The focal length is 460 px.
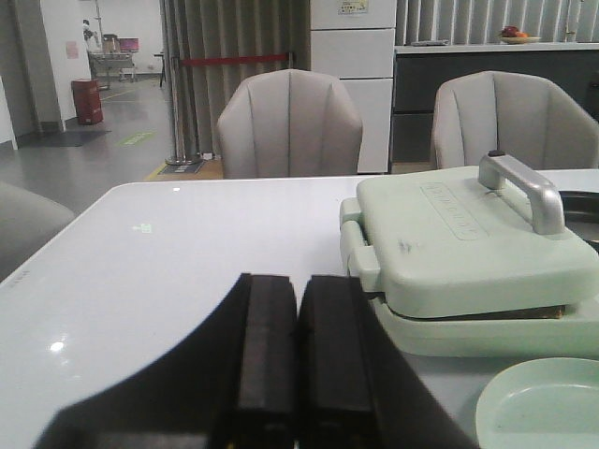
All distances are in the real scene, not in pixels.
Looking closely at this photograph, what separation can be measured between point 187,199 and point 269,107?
0.840 metres

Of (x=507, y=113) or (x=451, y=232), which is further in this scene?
(x=507, y=113)

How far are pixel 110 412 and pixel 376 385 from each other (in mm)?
39

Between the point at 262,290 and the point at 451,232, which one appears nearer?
the point at 262,290

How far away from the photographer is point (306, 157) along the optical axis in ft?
5.272

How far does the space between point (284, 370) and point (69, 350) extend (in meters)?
0.423

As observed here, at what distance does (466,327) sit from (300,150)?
1.294m

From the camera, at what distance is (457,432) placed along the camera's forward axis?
65 millimetres

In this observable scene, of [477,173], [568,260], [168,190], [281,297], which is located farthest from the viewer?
[168,190]

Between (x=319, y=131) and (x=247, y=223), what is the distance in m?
0.919

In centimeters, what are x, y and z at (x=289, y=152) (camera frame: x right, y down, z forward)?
(-3.8, -18.1, 163.3)

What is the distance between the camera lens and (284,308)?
0.099m

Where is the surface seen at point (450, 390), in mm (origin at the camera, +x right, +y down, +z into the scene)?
(119, 148, 367)

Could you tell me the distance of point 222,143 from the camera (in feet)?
4.967

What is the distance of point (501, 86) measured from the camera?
137.3 cm

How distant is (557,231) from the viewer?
0.382 metres

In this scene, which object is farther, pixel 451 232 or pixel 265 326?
pixel 451 232

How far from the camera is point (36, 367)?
16.06 inches

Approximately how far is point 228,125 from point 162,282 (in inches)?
40.23

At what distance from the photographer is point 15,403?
0.367 meters

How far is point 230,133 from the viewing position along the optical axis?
151.1 cm

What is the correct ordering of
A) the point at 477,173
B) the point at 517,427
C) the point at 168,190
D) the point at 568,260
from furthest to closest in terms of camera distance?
the point at 168,190
the point at 477,173
the point at 568,260
the point at 517,427

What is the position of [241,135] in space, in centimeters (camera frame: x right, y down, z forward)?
(-19.9, -23.0, 153.7)
